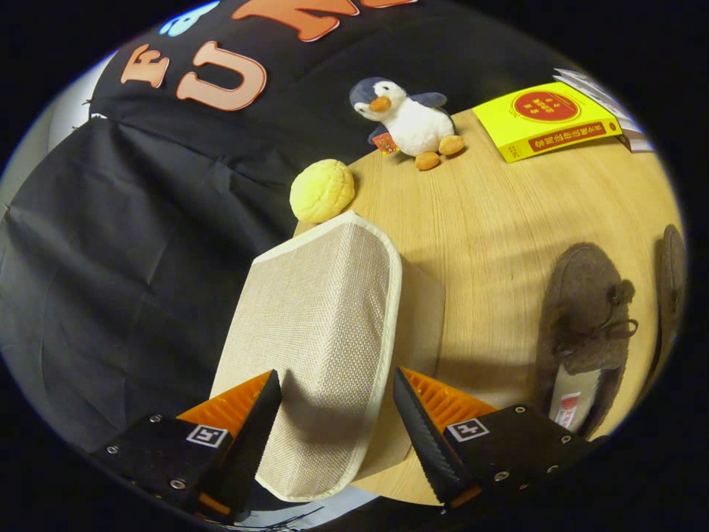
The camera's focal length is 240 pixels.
The vector from the surface at (331, 449) to the surface at (443, 232) has a length of thirty-two centimetres.
Along the camera's viewing axis, the surface at (251, 122) is sixty-five centimetres out.
The estimated depth of the surface at (402, 246) from the camera is thirty-eight centimetres.
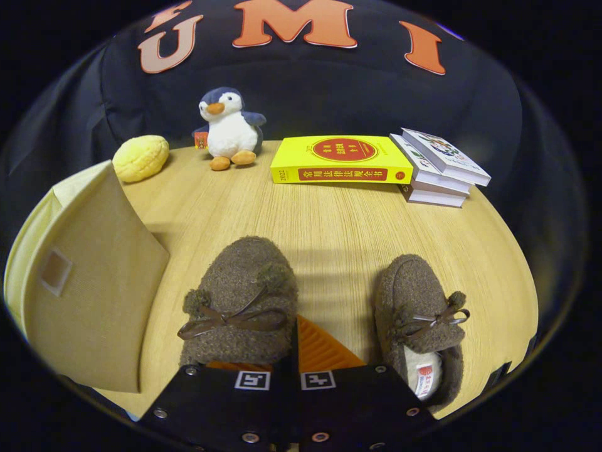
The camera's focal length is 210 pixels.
The vector from the surface at (440, 206) to the surface at (313, 352) has a length of forty-one centimetres.
Along the camera's viewing axis, the surface at (440, 206) is thirty-six centimetres out.
The estimated depth of the surface at (335, 241) from the camera is twenty-nine centimetres.
